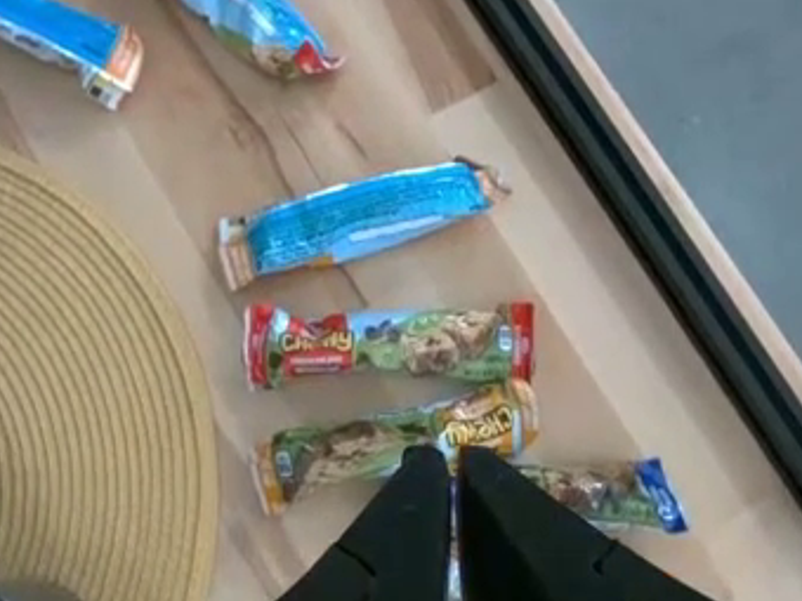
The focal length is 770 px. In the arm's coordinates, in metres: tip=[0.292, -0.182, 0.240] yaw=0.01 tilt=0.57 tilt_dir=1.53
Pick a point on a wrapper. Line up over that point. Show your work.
Wrapper: at (359, 218)
Going straight down, the gripper lands at: (398, 511)
Gap right in the image ≈ -0.020 m
Gap up in the image ≈ 0.130 m
Image right, in the arm's axes = (cos(yaw), sin(yaw)) = (cos(0.01), sin(0.01)) = (1.000, 0.010)
Image up, in the arm's axes = (-sin(yaw), cos(yaw)) = (-0.010, 1.000)
Move = gap right × image right + gap up × image up = -0.020 × (1.000, 0.010) + 0.130 × (-0.010, 1.000) = (-0.021, 0.130) m
Goal = tip + move = (0.292, -0.182) + (-0.021, 0.130) = (0.271, -0.052) m
Length of the move = √((-0.021)² + 0.130²) = 0.132 m
Already lined up (within 0.02 m)? 0.132 ≥ 0.02, so no
